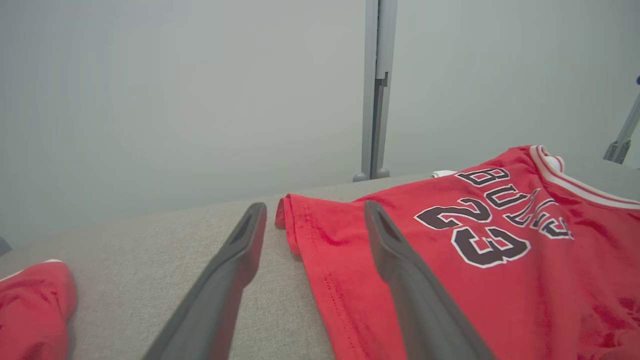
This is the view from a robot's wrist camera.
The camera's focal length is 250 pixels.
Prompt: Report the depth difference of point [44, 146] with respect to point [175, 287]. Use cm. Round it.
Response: 27

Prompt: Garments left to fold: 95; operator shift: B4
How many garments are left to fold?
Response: There are 95 garments left to fold.

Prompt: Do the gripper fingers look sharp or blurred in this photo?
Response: The gripper fingers look blurred.

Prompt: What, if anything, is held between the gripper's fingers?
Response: Nothing is held between the gripper's open fingers.

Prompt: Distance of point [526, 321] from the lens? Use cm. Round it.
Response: 16

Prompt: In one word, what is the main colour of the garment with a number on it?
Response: Red

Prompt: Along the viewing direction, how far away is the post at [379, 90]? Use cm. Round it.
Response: 62

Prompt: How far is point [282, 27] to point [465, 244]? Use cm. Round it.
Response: 51

